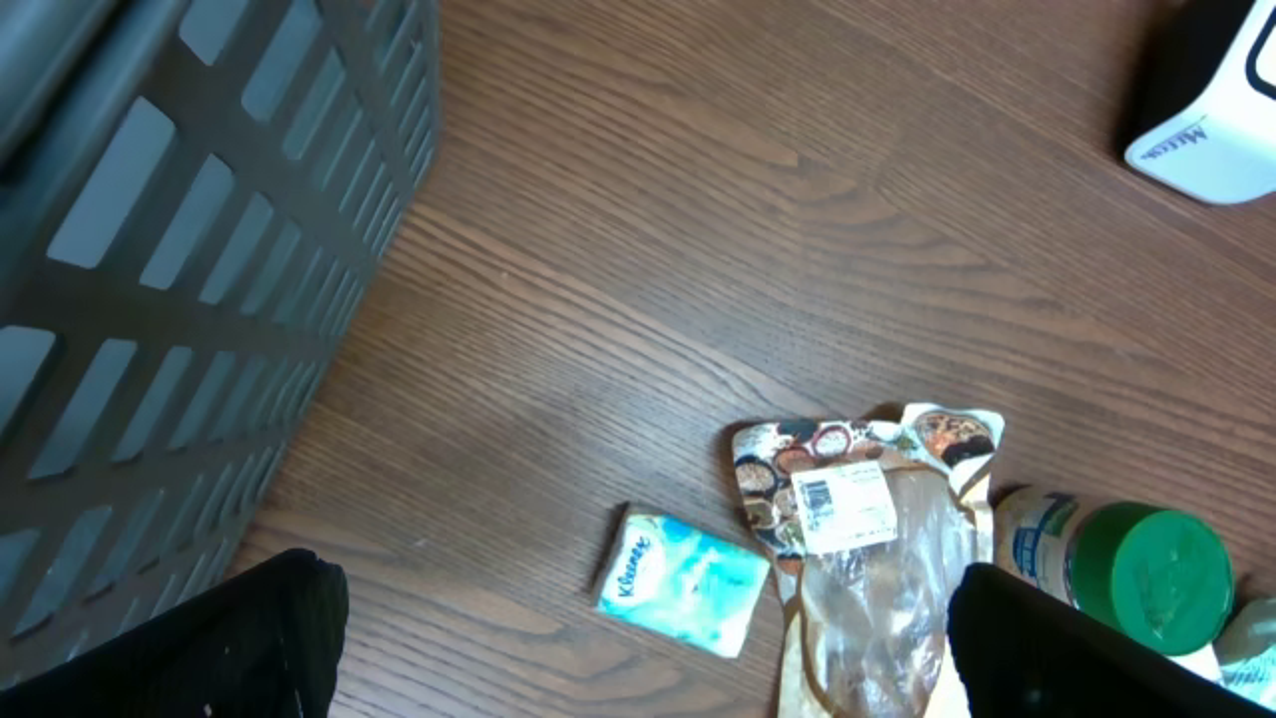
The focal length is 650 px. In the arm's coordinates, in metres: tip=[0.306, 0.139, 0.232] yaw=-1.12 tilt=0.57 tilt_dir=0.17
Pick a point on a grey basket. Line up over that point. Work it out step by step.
Grey basket: at (220, 130)
Where the gripper would land: (554, 466)
Offset right in the image ≈ -0.074 m
Offset up in the image ≈ 0.078 m
Image right, in the arm's axes = (cos(yaw), sin(yaw)) = (cos(-1.12), sin(-1.12)) = (0.436, -0.900)
Image up, in the arm's axes = (-sin(yaw), cos(yaw)) = (0.900, 0.436)
Move = offset right × image right + offset up × image up = -0.074 × (0.436, -0.900) + 0.078 × (0.900, 0.436) = (0.038, 0.101) m
Goal = tip + move = (0.306, 0.139) + (0.038, 0.101) = (0.344, 0.240) m
Distance to move = √(0.038² + 0.101²) = 0.108 m
Lined up to begin with (within 0.02 m)? 0.108 ≥ 0.02, so no
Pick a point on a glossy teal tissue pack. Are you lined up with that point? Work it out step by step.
Glossy teal tissue pack: at (680, 579)
Where the gripper would land: (554, 466)
Offset right in the image ≈ 0.060 m
Offset up in the image ≈ -0.051 m
Image right, in the arm's axes = (cos(yaw), sin(yaw)) = (cos(-1.12), sin(-1.12)) = (0.436, -0.900)
Image up, in the arm's axes = (-sin(yaw), cos(yaw)) = (0.900, 0.436)
Move = offset right × image right + offset up × image up = 0.060 × (0.436, -0.900) + (-0.051) × (0.900, 0.436) = (-0.020, -0.076) m
Goal = tip + move = (0.306, 0.139) + (-0.020, -0.076) = (0.286, 0.063) m
Distance to move = √((-0.020)² + (-0.076)²) = 0.079 m
Lined up (within 0.02 m)? 0.079 ≥ 0.02, so no
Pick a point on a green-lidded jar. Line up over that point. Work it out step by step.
Green-lidded jar: at (1123, 557)
Where the gripper would land: (554, 466)
Offset right in the image ≈ 0.251 m
Offset up in the image ≈ -0.035 m
Image right, in the arm's axes = (cos(yaw), sin(yaw)) = (cos(-1.12), sin(-1.12)) = (0.436, -0.900)
Image up, in the arm's axes = (-sin(yaw), cos(yaw)) = (0.900, 0.436)
Move = offset right × image right + offset up × image up = 0.251 × (0.436, -0.900) + (-0.035) × (0.900, 0.436) = (0.078, -0.241) m
Goal = tip + move = (0.306, 0.139) + (0.078, -0.241) = (0.384, -0.102) m
Distance to move = √(0.078² + (-0.241)²) = 0.253 m
Lined up to begin with (within 0.02 m)? 0.253 ≥ 0.02, so no
